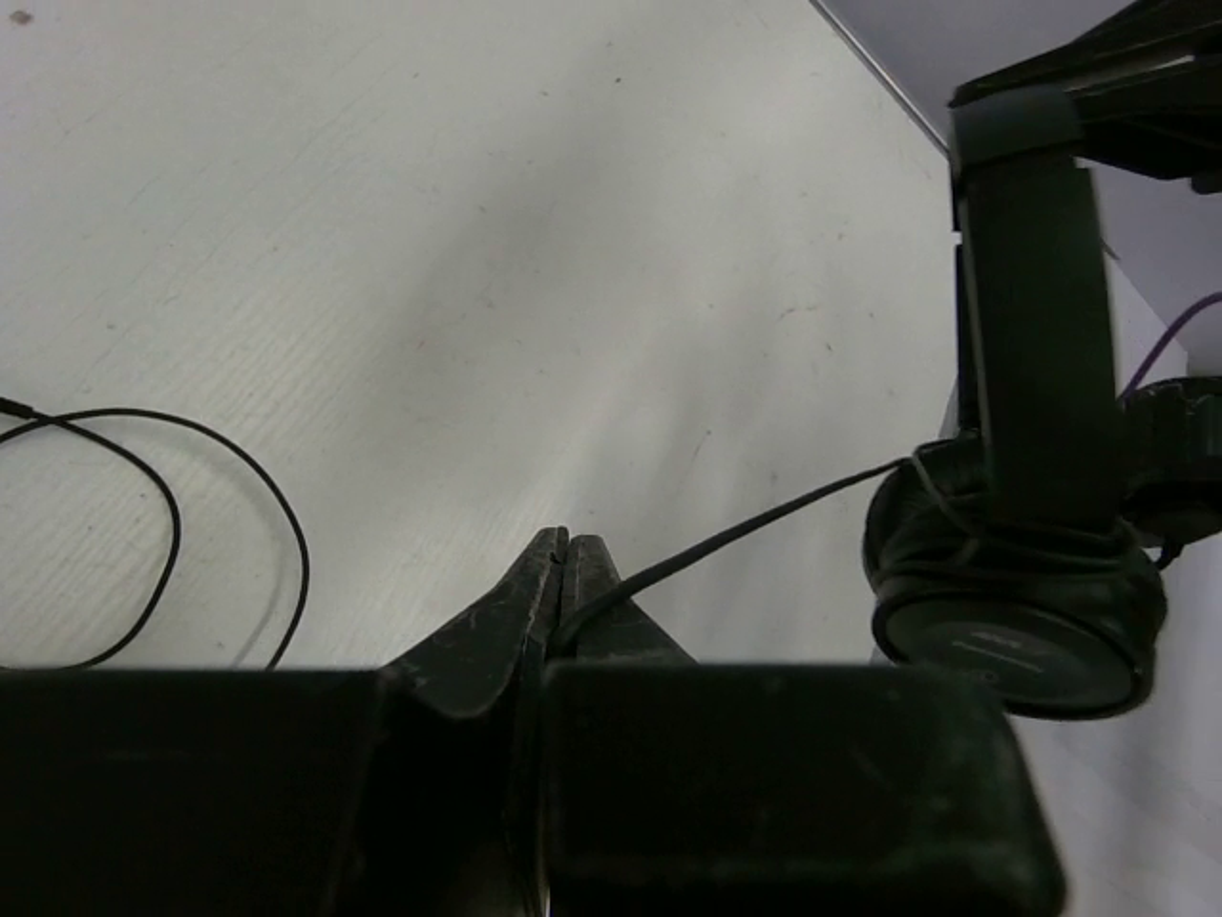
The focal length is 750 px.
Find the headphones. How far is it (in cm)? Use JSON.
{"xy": [1012, 574], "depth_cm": 17.3}
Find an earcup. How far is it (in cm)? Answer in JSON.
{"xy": [1045, 612], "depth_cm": 17.2}
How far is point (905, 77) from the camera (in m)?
0.596
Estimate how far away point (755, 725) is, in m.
0.033
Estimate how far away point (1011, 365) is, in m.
0.154
